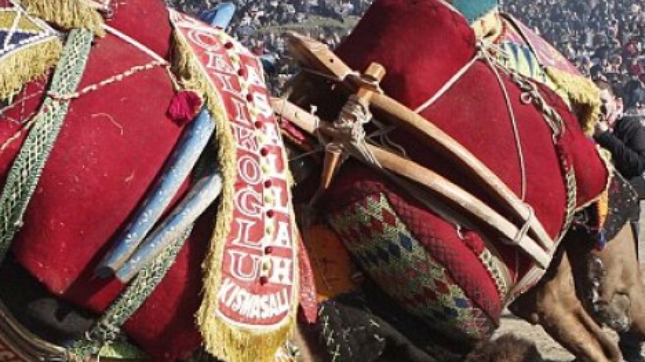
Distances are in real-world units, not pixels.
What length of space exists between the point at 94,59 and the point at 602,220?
261 cm

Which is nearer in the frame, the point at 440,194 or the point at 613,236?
the point at 440,194

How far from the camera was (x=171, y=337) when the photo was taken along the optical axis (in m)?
4.00

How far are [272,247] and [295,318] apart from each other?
0.90 feet

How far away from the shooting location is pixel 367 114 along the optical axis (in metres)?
4.70

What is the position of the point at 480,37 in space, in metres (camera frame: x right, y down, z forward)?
(0.64, -0.58, 5.50)

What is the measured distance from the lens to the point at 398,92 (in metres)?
4.88

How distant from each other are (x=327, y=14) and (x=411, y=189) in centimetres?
3380

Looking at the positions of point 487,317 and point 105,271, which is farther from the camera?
point 487,317

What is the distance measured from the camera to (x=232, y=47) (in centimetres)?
450

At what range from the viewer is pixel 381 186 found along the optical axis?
4.69m

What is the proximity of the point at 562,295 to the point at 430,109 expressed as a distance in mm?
1453

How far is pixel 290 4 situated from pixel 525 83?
33342 mm

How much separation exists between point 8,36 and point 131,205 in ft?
2.00

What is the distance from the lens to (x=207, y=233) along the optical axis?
13.2 feet

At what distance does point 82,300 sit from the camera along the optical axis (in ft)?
12.7

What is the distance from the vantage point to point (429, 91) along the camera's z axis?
4906 mm

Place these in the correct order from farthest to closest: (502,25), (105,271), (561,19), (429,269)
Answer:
1. (561,19)
2. (502,25)
3. (429,269)
4. (105,271)

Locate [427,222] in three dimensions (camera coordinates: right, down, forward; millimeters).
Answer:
(367, 146, 4687)

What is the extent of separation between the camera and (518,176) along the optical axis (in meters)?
4.99

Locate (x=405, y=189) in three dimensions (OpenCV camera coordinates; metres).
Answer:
(0.29, 0.03, 4.71)

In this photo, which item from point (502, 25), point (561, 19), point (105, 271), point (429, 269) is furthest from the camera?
point (561, 19)

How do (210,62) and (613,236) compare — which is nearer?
(210,62)
